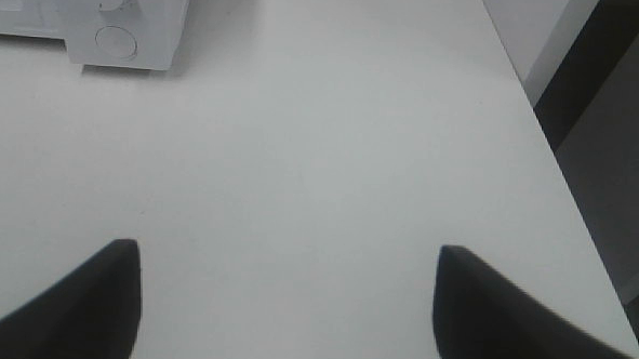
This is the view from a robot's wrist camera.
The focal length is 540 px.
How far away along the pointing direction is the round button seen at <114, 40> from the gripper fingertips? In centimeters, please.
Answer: 39.1
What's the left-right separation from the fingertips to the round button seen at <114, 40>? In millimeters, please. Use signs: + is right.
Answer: -156
